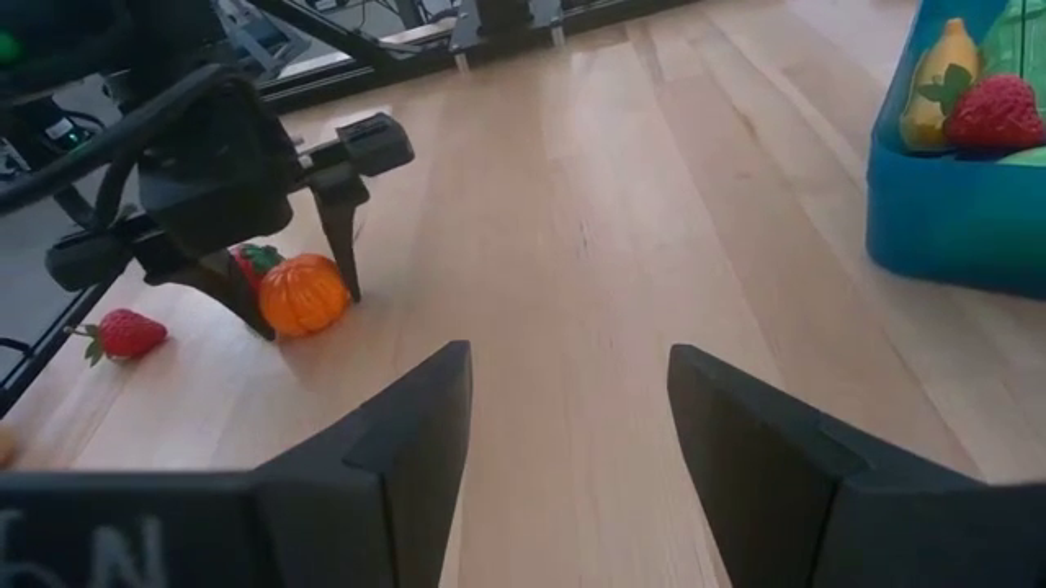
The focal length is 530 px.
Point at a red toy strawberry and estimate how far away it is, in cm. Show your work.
Position in the image: (128, 334)
Opposite edges: (110, 312), (130, 359)
Span in the image = √((130 - 110)² + (359 - 312)²) = 51 px
Actual span ≈ 3.3 cm
Depth = focal length × actual span / span in the image = 530 × 3.3 / 51 = 34.3 cm
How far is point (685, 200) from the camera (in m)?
0.328
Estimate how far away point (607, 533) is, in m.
0.199
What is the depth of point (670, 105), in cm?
41.5
